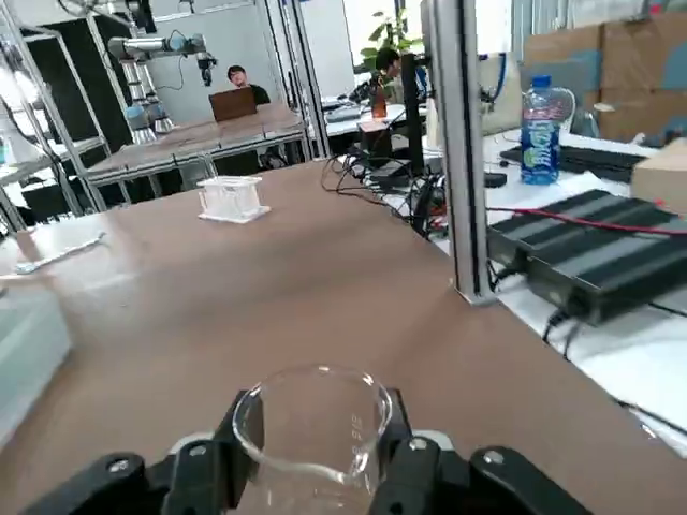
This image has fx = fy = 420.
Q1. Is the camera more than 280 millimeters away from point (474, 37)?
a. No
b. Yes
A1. b. Yes

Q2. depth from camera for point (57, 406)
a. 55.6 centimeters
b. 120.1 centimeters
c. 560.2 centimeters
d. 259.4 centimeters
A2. a. 55.6 centimeters

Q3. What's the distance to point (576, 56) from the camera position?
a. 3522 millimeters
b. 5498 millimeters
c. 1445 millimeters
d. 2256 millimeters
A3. a. 3522 millimeters

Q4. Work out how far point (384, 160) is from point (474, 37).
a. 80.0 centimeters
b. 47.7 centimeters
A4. a. 80.0 centimeters

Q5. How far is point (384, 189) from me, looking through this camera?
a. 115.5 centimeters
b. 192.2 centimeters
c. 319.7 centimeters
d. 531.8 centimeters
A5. a. 115.5 centimeters

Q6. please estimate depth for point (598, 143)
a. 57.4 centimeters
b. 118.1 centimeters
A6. b. 118.1 centimeters

